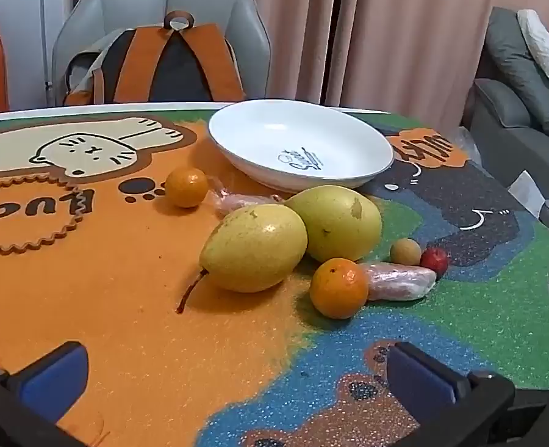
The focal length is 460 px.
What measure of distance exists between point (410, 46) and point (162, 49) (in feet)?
4.518

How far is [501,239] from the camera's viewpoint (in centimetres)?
45.7

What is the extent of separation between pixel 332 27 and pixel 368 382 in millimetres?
1724

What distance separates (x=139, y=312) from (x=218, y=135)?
23.9cm

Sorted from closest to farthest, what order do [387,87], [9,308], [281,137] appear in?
[9,308]
[281,137]
[387,87]

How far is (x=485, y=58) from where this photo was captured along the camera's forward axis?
210.1 cm

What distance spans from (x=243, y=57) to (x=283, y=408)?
825 mm

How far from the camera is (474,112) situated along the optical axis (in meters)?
2.136

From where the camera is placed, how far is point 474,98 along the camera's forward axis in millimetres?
2144

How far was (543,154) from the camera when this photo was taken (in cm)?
171.9

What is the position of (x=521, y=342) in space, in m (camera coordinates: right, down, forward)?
(0.207, 0.097, 0.329)

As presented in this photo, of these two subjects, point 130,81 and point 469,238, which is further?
point 130,81

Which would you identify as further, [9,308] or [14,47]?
[14,47]

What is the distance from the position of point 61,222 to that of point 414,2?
1.846m

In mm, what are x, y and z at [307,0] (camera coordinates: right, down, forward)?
(141, -866, 1621)

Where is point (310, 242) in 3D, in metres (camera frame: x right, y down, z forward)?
(0.028, 0.014, 0.356)

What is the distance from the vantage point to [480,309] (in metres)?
0.359

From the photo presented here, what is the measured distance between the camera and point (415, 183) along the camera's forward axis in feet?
1.749

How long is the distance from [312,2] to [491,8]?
105.2 cm

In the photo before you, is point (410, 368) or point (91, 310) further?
point (91, 310)

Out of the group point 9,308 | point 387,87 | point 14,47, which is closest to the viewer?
point 9,308

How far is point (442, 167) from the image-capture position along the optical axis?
58.4cm

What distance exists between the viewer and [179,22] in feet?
2.871
